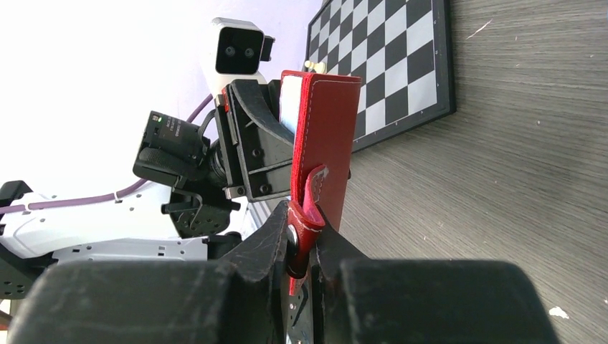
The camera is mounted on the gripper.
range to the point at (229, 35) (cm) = 25.8
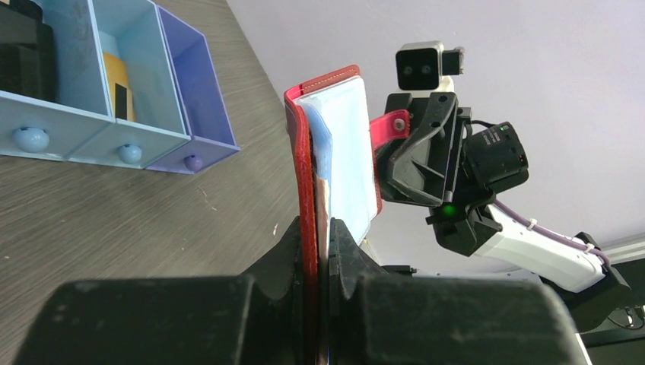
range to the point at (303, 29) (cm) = 69.2
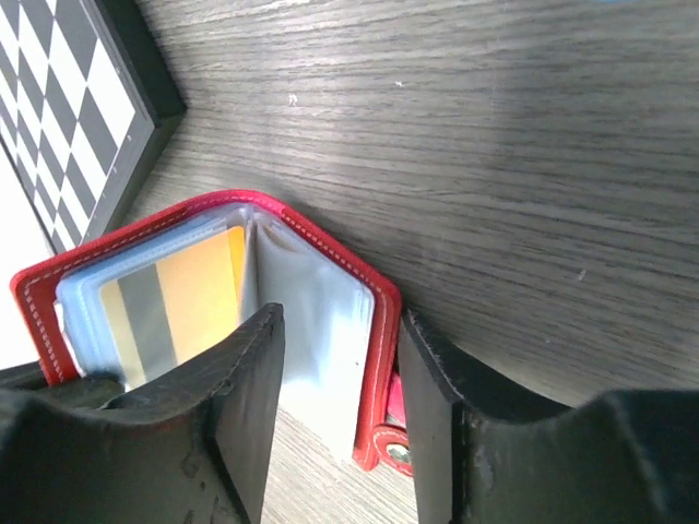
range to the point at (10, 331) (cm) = 63.2
